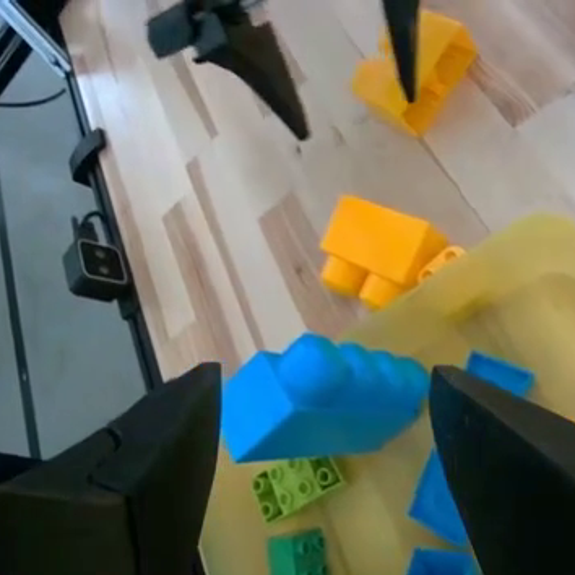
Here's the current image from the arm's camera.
Seen from the wrist camera, if the yellow-orange block at column 445, row 41 were carried over to a box held by the gripper, which way would the yellow-orange block at column 445, row 41 move, left or right?
left

If the camera pans left, does the yellow-orange block at column 445, row 41 leave the frame earlier or later than whatever is at the centre right now?
earlier

If detections are sorted by top-left-origin y in descending order, which comes first, the yellow-orange block at column 445, row 41 or the blue block at column 496, row 367?
the blue block

